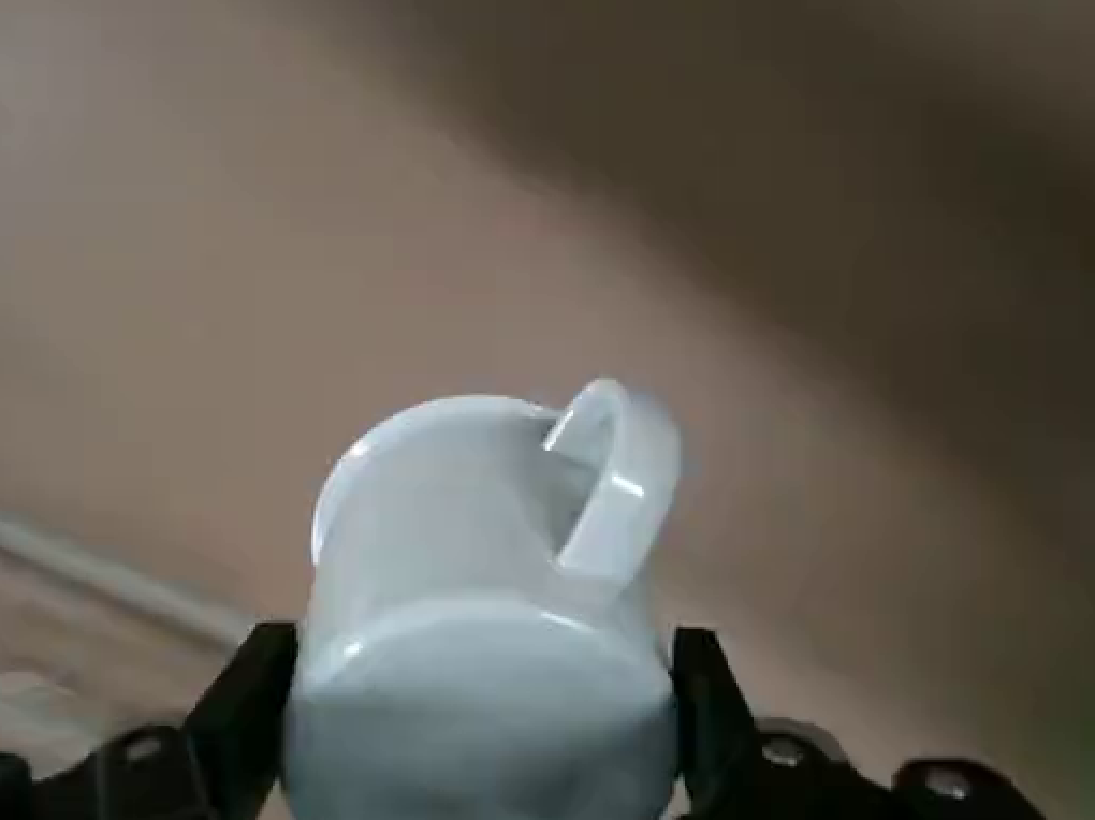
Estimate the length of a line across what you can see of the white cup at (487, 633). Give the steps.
Physical size: about 5.7 cm
Edges: (305, 631), (653, 636)
Apparent size = sqrt((653 - 305)^2 + (636 - 631)^2) = 348 px
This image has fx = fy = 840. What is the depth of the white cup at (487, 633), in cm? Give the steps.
Depth = focal length * physical size / apparent size = 840 * 5.7 / 348 = 13.8 cm
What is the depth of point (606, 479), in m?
0.140
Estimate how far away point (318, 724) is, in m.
0.129
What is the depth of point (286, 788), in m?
0.135
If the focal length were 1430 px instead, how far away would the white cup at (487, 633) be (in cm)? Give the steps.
Depth = focal length * physical size / apparent size = 1430 * 5.7 / 348 = 23.4 cm
